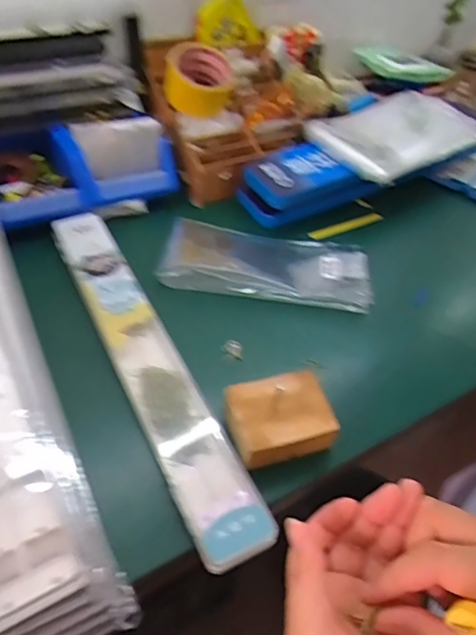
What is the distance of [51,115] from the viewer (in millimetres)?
670

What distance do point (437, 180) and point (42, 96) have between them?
577 millimetres

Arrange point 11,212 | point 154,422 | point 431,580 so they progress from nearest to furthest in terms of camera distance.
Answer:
1. point 431,580
2. point 154,422
3. point 11,212

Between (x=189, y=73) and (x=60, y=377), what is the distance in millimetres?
461

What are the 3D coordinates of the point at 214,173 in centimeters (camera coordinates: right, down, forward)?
(-3.2, -19.7, 67.3)

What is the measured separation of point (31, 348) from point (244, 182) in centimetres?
38.3

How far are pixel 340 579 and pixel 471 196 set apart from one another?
0.63 m

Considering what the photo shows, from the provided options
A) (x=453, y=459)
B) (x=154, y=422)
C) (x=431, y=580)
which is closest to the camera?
(x=431, y=580)

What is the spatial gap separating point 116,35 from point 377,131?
466mm

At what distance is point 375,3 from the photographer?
0.93 meters

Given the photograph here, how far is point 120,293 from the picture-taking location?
534 millimetres

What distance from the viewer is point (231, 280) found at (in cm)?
58.0

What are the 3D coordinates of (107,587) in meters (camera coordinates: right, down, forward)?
(-0.074, 0.153, 0.278)

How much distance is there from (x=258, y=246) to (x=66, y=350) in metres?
0.27

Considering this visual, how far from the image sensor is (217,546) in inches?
14.18

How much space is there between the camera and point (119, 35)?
2.177 feet

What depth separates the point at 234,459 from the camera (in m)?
0.42

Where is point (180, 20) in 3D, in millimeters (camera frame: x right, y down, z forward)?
(-81, -418, 689)

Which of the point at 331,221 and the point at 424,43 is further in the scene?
the point at 424,43

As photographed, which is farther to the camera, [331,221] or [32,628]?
[331,221]

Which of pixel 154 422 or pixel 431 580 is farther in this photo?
pixel 154 422

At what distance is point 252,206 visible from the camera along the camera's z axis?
671mm

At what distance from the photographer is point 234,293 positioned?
58.2 centimetres
